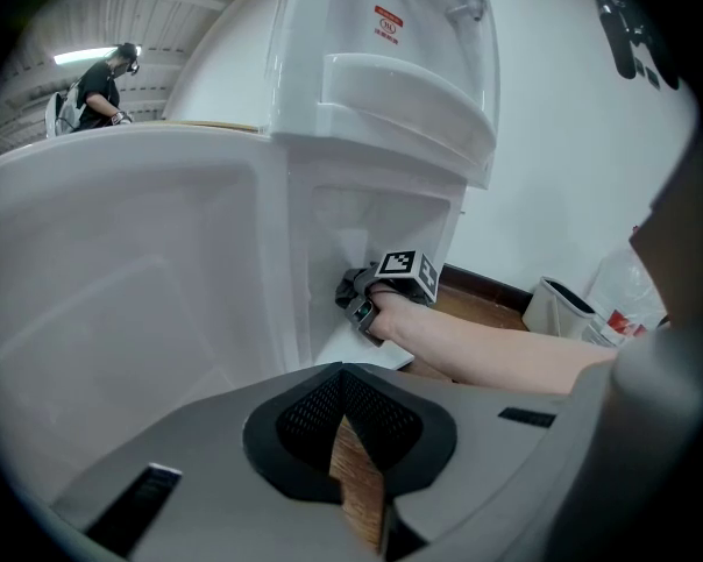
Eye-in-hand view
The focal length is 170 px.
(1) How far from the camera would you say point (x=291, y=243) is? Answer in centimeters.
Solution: 14.9 centimeters
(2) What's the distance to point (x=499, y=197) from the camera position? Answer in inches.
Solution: 20.6 inches
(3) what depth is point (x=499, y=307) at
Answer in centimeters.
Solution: 66.0 centimeters
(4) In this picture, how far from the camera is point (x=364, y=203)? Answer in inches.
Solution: 14.0 inches
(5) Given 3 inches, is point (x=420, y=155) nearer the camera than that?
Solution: no
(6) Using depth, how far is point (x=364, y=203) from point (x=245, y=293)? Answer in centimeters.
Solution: 31.4 centimeters
